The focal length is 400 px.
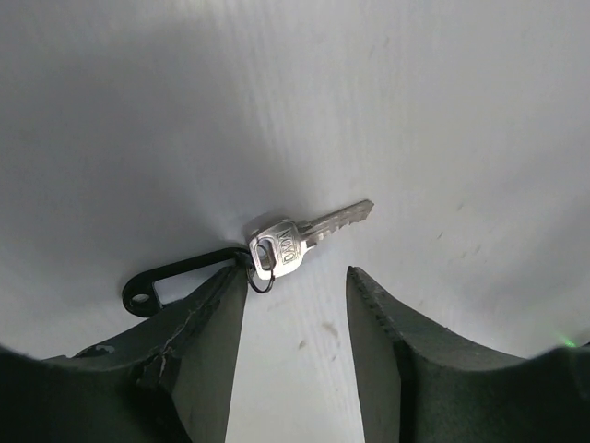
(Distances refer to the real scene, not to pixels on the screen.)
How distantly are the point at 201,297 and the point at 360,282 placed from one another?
0.05 metres

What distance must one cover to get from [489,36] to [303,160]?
0.259ft

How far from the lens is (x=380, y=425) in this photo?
88mm

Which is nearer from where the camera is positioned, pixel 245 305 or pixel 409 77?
pixel 409 77

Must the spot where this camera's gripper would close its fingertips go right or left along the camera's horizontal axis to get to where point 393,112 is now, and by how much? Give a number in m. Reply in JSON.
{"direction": "right", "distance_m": 0.035}

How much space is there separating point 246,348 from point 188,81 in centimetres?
12.0

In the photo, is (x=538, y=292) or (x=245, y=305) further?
(x=538, y=292)

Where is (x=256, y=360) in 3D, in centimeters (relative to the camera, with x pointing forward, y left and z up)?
(19.0, 1.8, -6.6)

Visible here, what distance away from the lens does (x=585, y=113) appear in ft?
0.61

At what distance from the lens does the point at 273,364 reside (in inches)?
7.73

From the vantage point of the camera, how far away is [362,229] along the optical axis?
0.17m

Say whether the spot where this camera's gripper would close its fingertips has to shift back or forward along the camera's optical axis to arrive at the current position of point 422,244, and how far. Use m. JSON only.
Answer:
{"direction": "forward", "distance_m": 0.041}

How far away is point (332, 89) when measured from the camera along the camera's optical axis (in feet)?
0.42

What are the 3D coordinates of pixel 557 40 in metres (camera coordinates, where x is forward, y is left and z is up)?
(0.153, -0.102, 0.070)

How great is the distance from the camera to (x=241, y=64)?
0.11 m

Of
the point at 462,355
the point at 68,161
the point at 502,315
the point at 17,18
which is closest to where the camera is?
the point at 462,355

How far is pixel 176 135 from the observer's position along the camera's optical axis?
0.12 meters

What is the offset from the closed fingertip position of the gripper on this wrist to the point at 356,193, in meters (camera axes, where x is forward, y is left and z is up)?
(0.006, -0.024, 0.031)

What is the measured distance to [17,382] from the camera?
3.6 centimetres

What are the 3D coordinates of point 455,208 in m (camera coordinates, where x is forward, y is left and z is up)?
(0.185, -0.075, 0.006)

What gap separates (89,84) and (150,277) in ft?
0.21

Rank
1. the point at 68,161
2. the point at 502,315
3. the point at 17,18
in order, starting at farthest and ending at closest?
the point at 502,315
the point at 68,161
the point at 17,18

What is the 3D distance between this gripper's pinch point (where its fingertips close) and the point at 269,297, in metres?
0.03

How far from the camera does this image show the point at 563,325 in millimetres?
328

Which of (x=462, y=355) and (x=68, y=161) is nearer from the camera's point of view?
(x=462, y=355)

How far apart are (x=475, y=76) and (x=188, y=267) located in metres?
0.12

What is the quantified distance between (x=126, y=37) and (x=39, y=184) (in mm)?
46
